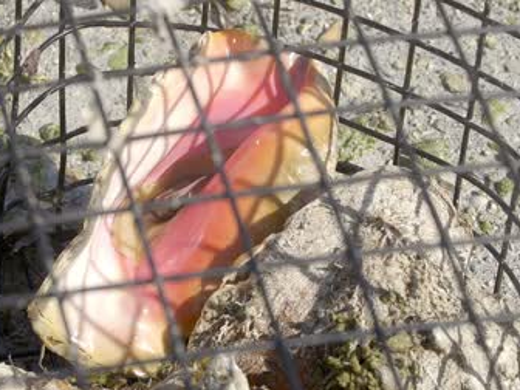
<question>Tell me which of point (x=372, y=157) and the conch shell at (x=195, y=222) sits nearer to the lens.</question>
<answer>the conch shell at (x=195, y=222)</answer>
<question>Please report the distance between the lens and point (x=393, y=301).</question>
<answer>about 97.7 cm</answer>
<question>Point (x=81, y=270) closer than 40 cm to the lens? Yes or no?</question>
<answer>no</answer>
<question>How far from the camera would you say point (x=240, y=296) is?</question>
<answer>about 100.8 cm</answer>
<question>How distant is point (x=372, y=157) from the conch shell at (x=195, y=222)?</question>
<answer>about 22.6 cm</answer>
